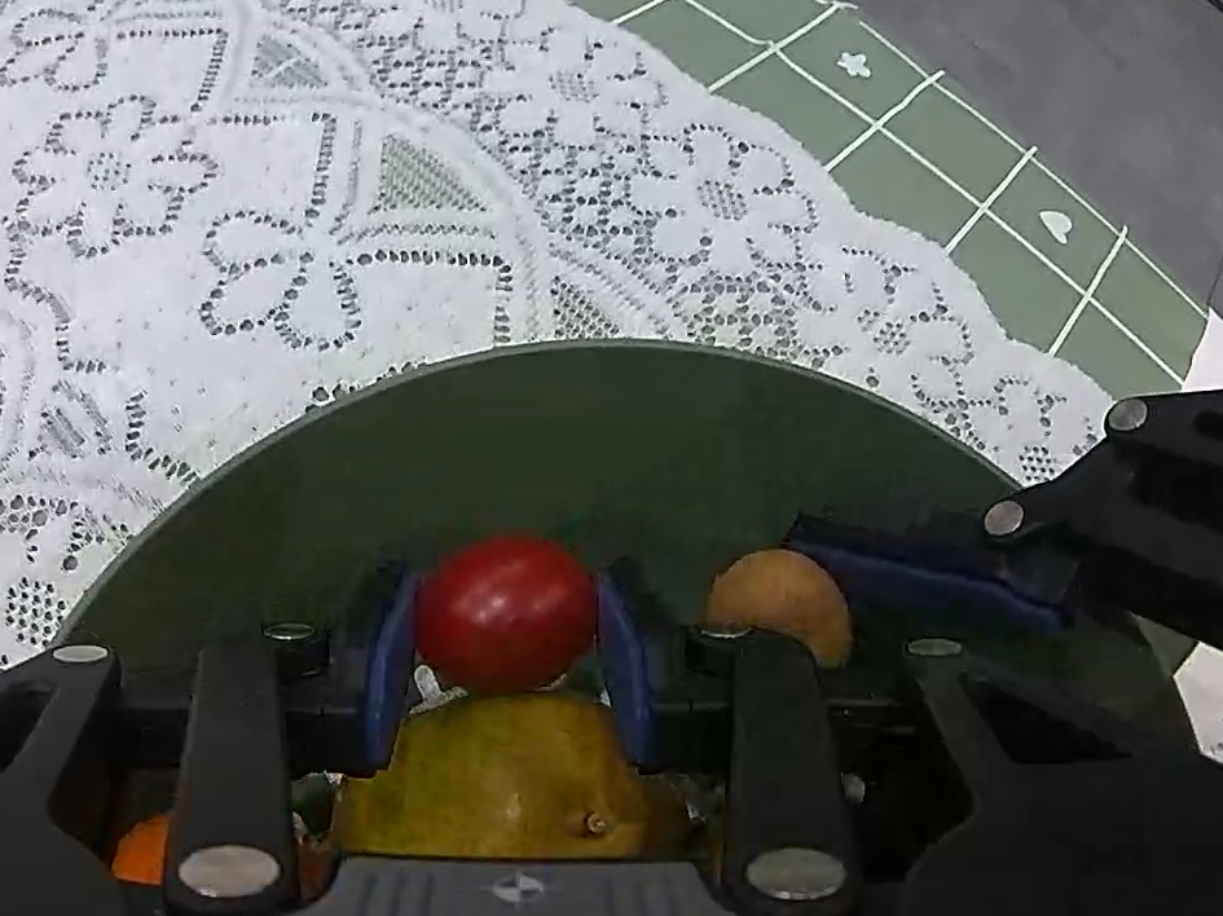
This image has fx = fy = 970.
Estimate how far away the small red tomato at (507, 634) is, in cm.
15.4
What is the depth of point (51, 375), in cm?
23.5
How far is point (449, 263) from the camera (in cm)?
26.8
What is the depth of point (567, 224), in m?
0.28
